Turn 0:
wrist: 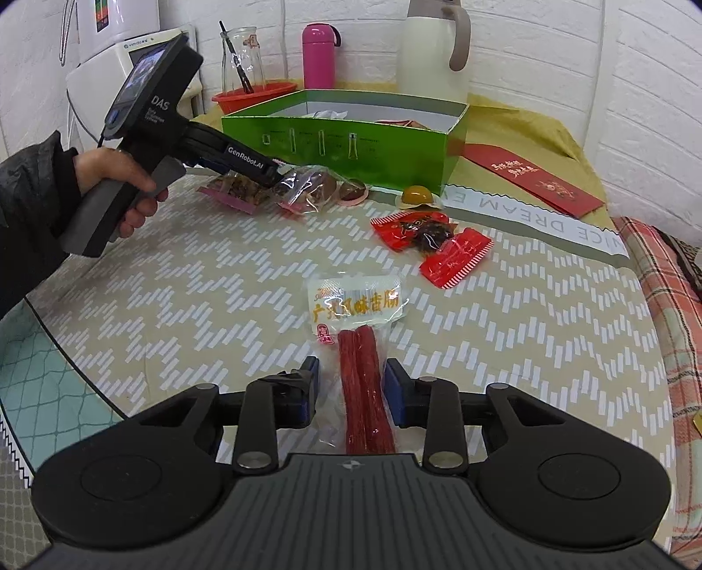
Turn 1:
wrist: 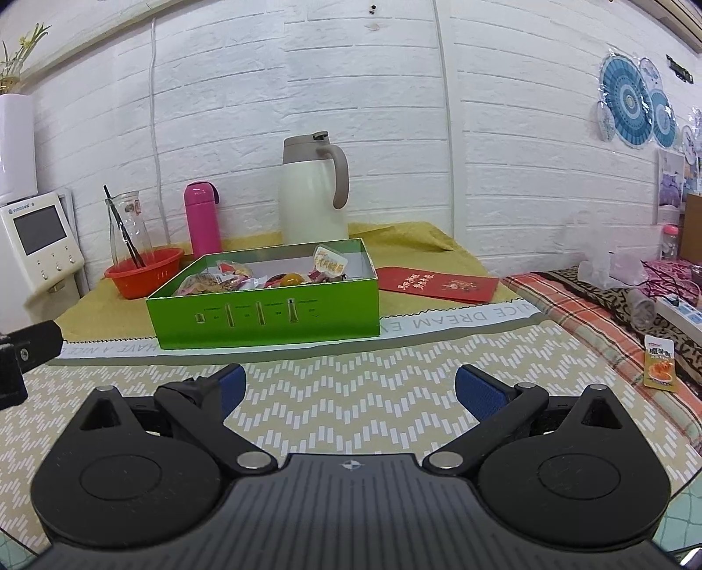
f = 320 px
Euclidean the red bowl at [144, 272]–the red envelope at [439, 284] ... 53.1 cm
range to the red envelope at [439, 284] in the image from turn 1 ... 50.4 cm
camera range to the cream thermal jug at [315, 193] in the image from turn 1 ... 56.9 cm
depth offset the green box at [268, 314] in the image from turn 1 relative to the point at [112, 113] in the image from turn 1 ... -20.3 cm
